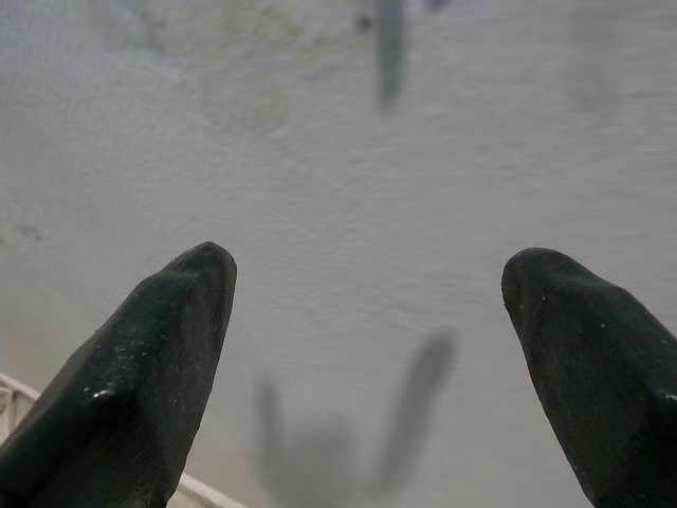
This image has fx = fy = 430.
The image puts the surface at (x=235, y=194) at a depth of 180 mm.
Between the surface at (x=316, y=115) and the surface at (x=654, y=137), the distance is 92 mm.
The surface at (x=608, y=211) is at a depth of 115 mm.
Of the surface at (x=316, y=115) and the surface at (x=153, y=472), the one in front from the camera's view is the surface at (x=153, y=472).
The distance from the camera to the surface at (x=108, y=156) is 206 mm.
